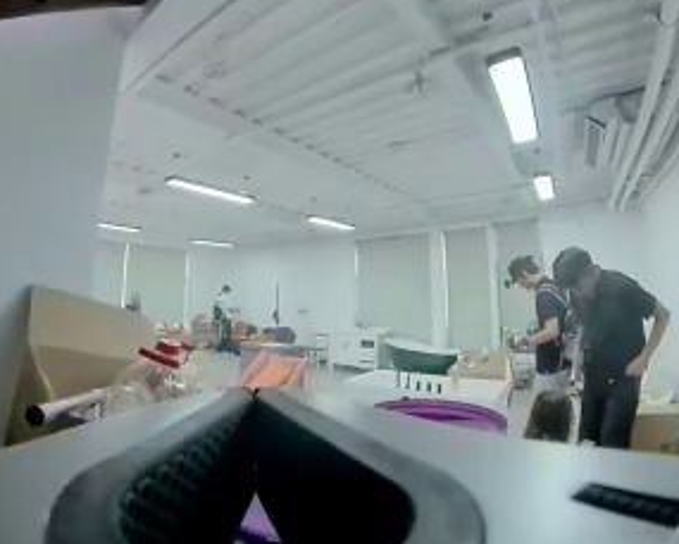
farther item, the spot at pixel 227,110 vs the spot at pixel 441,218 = the spot at pixel 441,218
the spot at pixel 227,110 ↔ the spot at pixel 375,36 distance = 1.4 meters
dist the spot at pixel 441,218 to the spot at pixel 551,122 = 2.5 meters
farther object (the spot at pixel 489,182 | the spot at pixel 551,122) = the spot at pixel 489,182
